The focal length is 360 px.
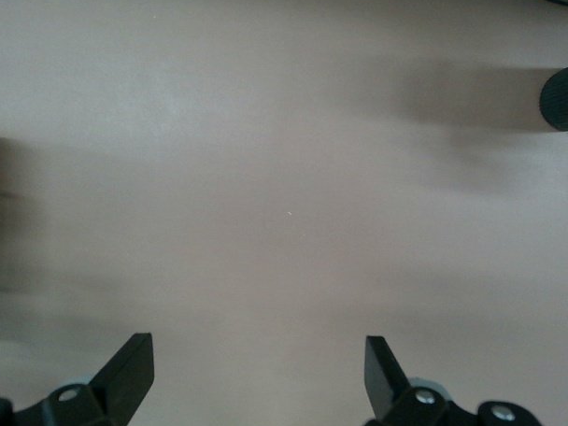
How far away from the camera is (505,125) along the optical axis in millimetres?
563

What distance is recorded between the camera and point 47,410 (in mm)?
98

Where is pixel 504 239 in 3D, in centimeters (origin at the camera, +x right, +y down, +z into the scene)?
(36.0, 4.4, 58.5)

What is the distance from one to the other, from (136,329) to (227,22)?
21.10 inches

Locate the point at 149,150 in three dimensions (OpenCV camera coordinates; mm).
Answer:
(-221, -102, 595)

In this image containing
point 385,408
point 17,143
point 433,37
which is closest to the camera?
point 385,408

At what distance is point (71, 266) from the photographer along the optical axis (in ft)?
2.052

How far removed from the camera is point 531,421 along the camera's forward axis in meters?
0.091

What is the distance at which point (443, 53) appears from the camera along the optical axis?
555 mm

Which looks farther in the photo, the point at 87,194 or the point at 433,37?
the point at 87,194

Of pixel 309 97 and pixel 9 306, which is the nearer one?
pixel 309 97

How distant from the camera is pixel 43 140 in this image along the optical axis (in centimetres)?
60.1

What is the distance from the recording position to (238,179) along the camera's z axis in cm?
59.4

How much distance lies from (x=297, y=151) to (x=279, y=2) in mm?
232

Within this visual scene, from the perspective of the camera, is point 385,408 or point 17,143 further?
point 17,143

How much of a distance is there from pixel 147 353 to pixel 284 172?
0.460 metres

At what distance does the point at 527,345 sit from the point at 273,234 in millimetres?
470

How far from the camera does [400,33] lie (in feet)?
1.821

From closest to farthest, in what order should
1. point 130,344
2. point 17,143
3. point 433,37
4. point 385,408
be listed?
1. point 385,408
2. point 130,344
3. point 433,37
4. point 17,143

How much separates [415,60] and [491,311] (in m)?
0.431

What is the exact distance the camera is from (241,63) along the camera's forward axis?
572mm

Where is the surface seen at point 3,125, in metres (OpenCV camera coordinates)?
(-0.469, -0.146, 0.601)

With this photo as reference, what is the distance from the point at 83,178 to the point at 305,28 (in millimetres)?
438
